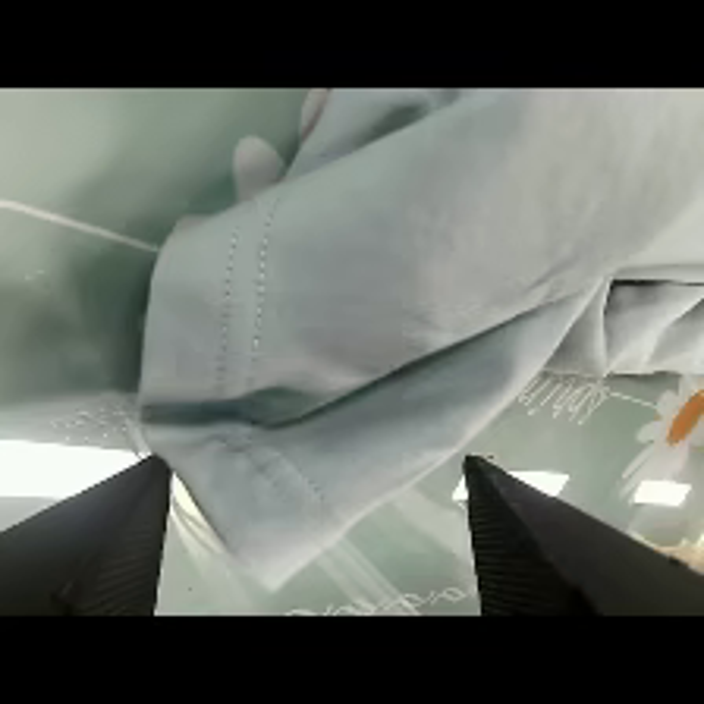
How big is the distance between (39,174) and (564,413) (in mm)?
256

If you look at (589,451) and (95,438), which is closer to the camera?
(95,438)

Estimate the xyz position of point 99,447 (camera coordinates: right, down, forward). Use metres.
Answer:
(-0.055, 0.020, 0.180)

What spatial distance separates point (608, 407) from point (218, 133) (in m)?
0.265

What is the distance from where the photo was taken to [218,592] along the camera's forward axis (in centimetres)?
23.7

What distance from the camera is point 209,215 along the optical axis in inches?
6.61

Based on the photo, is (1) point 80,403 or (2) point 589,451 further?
(2) point 589,451

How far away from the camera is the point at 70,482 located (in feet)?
0.591

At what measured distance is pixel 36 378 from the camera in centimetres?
16.1

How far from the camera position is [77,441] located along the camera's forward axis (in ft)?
0.576

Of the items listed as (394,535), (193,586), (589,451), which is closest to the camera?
(193,586)

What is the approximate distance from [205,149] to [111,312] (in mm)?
41

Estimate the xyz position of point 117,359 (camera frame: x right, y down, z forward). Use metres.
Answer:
(-0.048, -0.001, 0.172)

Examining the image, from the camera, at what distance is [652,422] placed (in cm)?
40.8

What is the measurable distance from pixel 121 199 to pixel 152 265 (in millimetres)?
17

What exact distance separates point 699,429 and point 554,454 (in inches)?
6.59

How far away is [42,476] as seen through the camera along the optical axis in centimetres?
17.4

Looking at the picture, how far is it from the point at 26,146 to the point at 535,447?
10.06 inches

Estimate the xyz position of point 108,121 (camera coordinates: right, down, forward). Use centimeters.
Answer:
(-4.2, -4.6, 14.4)

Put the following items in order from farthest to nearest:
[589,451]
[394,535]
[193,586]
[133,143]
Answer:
[589,451] → [394,535] → [193,586] → [133,143]

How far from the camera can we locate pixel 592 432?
0.363 meters

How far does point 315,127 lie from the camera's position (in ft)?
0.568

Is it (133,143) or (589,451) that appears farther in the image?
(589,451)
